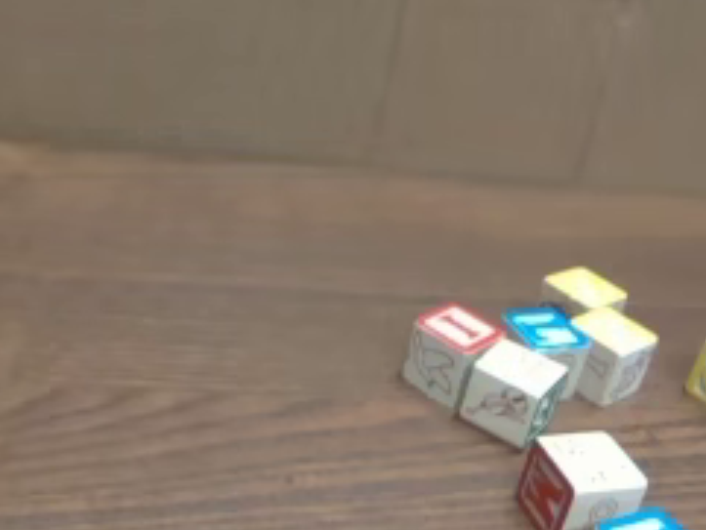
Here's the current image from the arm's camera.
From the viewpoint of this shot, is point <241, 279> under 70 centimetres away? Write 1 for yes and 0 for no.
Answer: 1
Find out if point <130, 358> is farther than 55 centimetres from the camera
Write 1 for yes and 0 for no.
Answer: 0
How far is it from point <130, 358> over to point <358, 4>? Give it in centimeters.
Answer: approx. 28.9 centimetres
